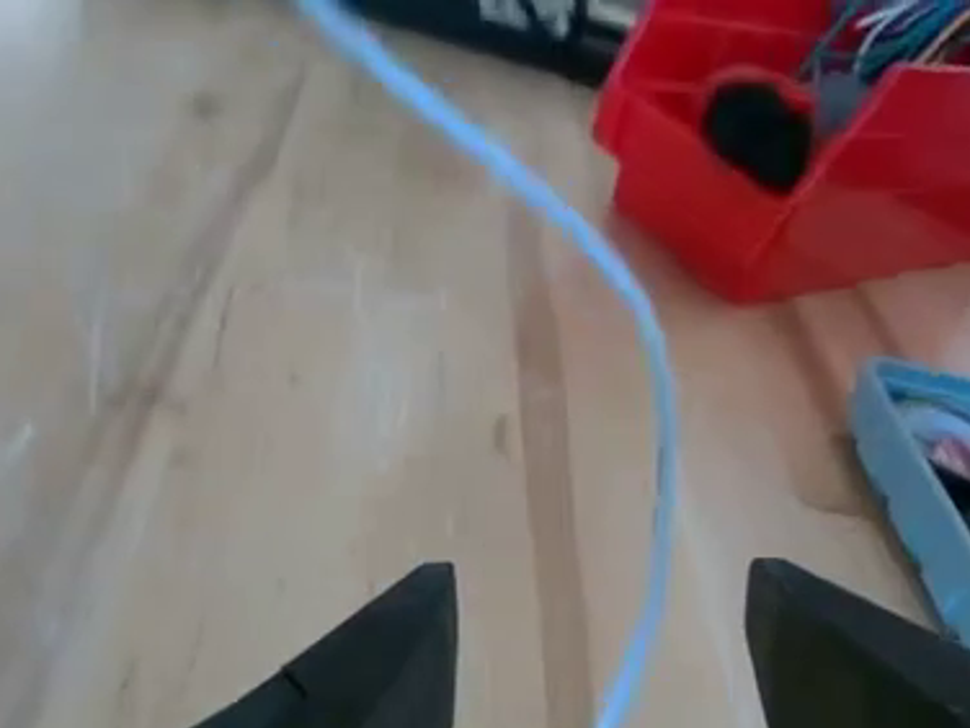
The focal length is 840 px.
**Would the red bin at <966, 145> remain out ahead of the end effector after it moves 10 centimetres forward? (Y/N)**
Y

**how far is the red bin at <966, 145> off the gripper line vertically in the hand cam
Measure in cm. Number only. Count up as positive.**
+5.7

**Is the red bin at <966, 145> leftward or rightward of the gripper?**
right

